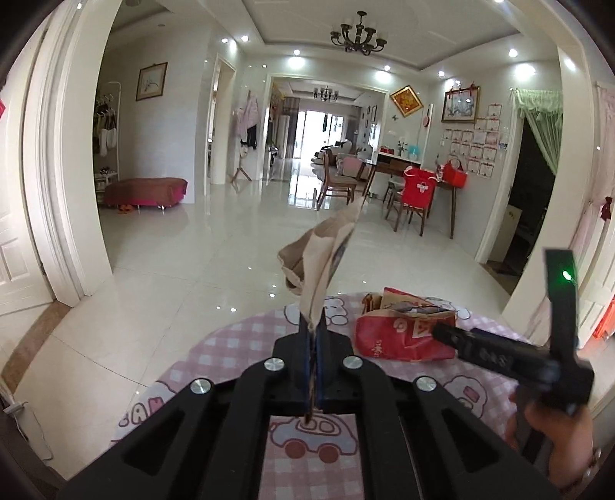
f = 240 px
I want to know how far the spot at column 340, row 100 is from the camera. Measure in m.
4.359

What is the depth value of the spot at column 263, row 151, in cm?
396.7

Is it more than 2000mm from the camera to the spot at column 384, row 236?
yes

